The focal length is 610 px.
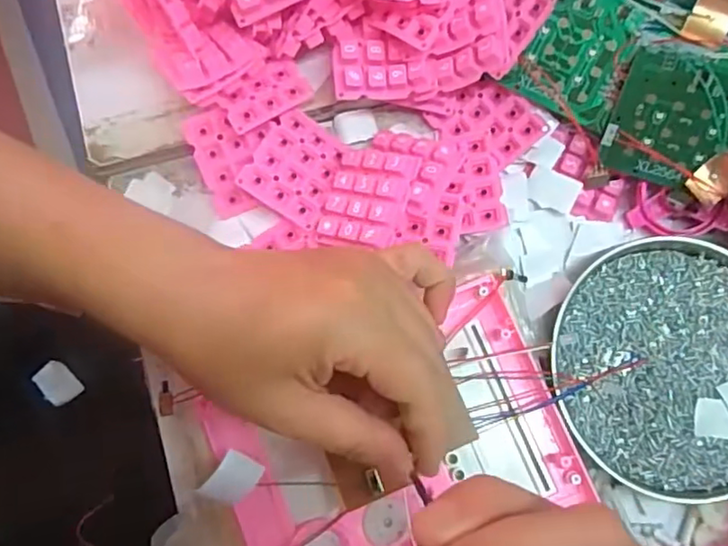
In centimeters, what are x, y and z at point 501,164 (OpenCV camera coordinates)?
(8.2, -6.5, 36.1)

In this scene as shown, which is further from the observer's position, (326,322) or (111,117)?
(111,117)

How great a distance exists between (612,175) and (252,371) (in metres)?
0.243

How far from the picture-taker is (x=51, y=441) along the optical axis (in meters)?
0.413

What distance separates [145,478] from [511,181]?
1.022 ft

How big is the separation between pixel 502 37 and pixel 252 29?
5.33 inches

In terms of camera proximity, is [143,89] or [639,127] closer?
[639,127]

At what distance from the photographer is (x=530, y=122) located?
35.2 cm

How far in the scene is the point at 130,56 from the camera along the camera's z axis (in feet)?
1.244

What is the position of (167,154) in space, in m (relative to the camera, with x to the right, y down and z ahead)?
(-0.116, -0.070, 0.368)

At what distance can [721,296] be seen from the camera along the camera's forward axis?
0.335 metres

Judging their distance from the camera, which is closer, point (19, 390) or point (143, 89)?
point (143, 89)

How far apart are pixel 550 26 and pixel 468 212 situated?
112mm

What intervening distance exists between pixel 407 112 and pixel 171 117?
14.1cm

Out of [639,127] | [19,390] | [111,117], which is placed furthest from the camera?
[19,390]

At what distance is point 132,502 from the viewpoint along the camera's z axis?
1.371ft

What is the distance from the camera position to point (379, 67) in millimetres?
343

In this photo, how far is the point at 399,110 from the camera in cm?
37.8

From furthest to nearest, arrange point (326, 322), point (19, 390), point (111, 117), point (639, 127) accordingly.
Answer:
1. point (19, 390)
2. point (111, 117)
3. point (639, 127)
4. point (326, 322)

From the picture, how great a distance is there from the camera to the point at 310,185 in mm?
357

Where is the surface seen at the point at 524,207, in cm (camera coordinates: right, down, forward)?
(9.6, -3.9, 36.1)

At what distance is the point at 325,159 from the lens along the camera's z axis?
1.189 feet

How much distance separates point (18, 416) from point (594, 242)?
1.247 ft
